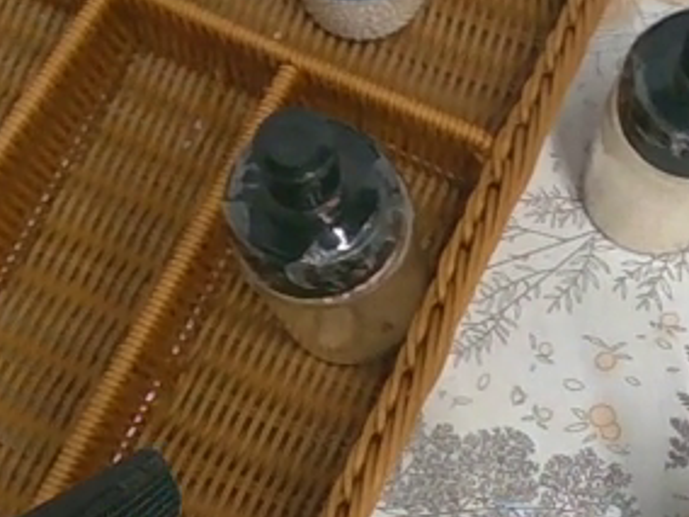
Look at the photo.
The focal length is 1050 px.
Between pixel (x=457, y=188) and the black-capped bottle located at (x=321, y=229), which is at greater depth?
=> Pixel (x=457, y=188)
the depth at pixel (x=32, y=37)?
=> 50.7 cm
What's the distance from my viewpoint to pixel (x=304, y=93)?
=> 44.7 cm
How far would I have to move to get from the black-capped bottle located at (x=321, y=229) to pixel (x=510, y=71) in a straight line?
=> 17.4 cm
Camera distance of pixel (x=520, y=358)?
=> 44.4 cm
